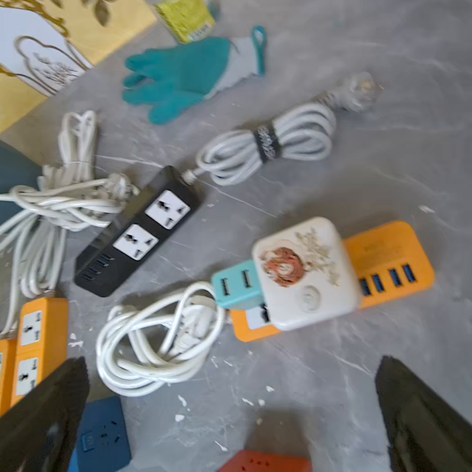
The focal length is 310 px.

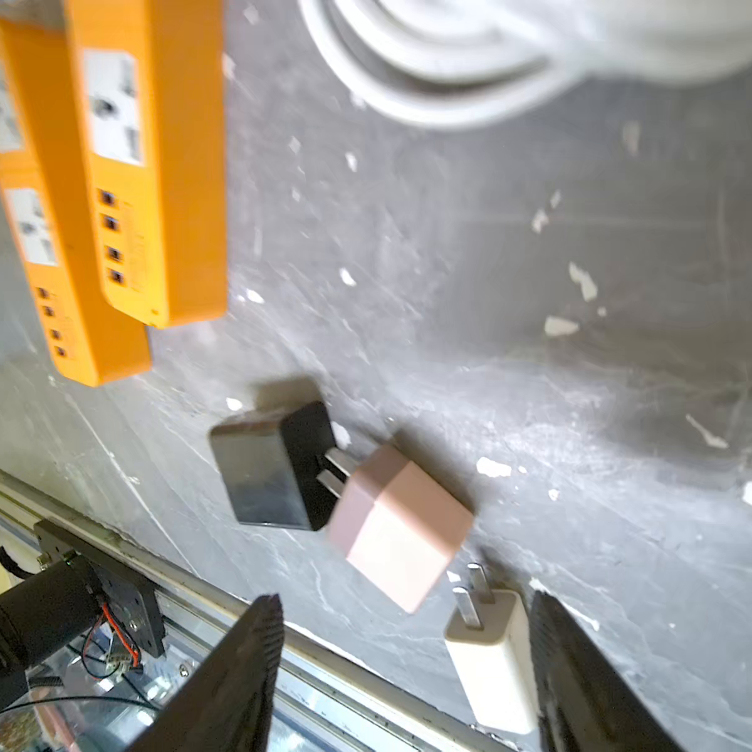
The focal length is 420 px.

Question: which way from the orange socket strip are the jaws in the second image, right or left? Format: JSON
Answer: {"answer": "right"}

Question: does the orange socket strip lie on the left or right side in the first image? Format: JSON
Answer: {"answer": "right"}

